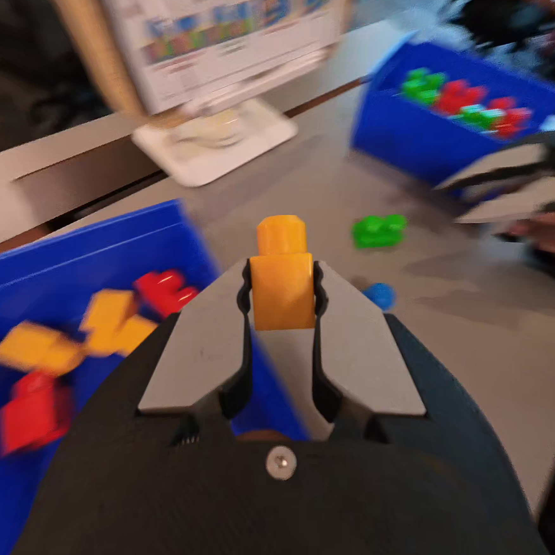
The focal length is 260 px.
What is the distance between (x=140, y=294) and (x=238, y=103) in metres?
0.243

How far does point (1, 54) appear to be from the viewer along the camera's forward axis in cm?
106.6

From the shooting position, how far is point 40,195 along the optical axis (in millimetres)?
355

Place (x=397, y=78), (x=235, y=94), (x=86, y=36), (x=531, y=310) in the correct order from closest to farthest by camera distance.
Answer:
(x=86, y=36) → (x=235, y=94) → (x=531, y=310) → (x=397, y=78)

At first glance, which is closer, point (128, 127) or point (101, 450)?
point (101, 450)

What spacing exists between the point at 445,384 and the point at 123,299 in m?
0.281

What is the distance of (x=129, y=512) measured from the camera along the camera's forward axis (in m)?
0.043

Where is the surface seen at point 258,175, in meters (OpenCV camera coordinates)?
(-0.029, -0.158, 0.408)

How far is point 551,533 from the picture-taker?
13.10 inches

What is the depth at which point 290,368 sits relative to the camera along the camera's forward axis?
10.84 inches

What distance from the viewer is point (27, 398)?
215 mm

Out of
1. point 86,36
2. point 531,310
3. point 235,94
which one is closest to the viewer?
point 86,36

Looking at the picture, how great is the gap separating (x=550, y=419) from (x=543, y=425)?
1.3cm

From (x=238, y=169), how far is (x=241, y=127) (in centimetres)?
9.0

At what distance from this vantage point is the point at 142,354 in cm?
7.8

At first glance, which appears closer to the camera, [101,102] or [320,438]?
[320,438]

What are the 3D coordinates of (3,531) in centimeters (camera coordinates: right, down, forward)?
(-18.7, 17.5, 17.4)

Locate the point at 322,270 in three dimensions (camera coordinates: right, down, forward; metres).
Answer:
(0.021, -0.003, 0.119)

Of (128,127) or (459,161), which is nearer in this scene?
(459,161)

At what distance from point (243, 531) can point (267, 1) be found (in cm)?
39.5

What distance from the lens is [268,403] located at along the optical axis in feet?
0.677

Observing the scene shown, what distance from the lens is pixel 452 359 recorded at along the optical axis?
0.965 ft

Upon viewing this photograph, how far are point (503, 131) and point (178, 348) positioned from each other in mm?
575
